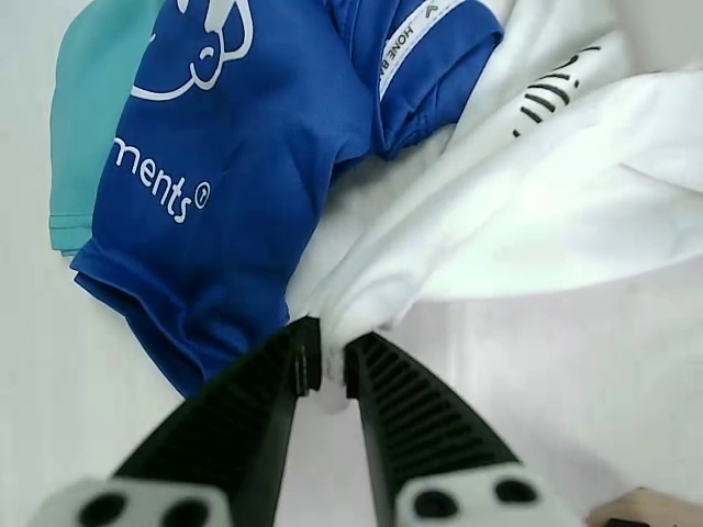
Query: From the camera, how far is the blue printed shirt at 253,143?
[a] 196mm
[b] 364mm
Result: a
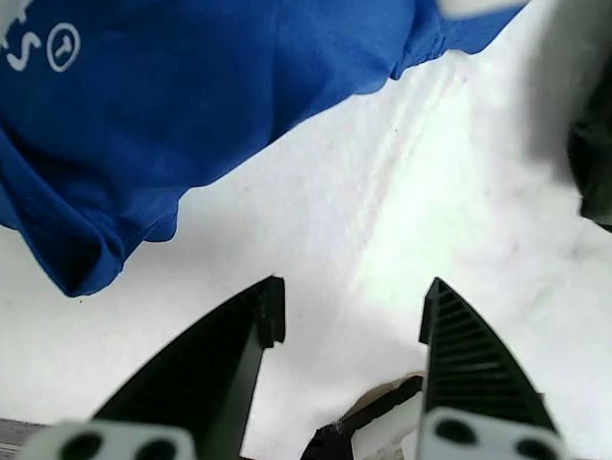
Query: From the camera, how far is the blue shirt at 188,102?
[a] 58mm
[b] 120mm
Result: b
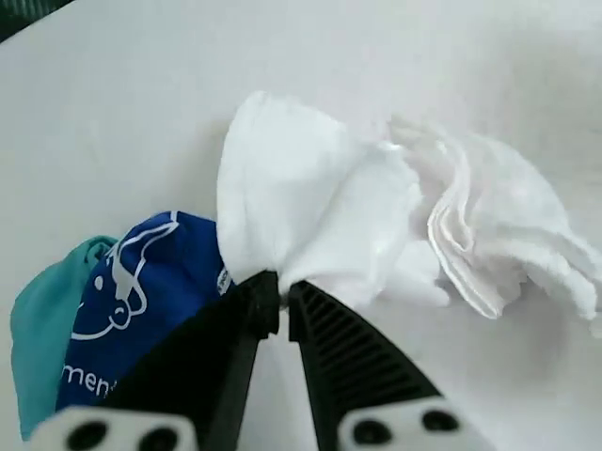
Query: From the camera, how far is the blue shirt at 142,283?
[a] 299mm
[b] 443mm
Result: a
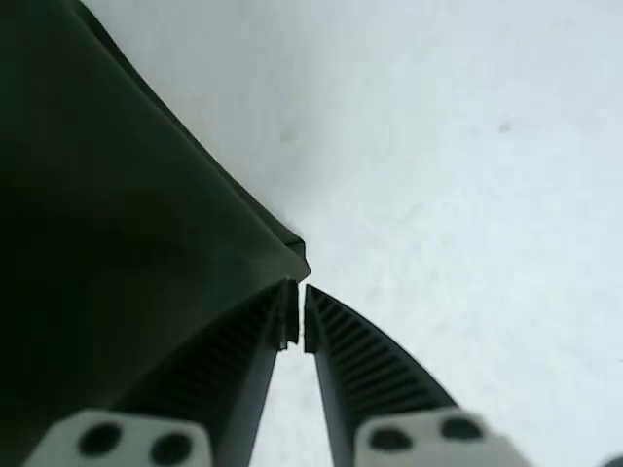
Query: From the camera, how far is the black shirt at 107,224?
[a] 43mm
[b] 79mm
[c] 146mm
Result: c
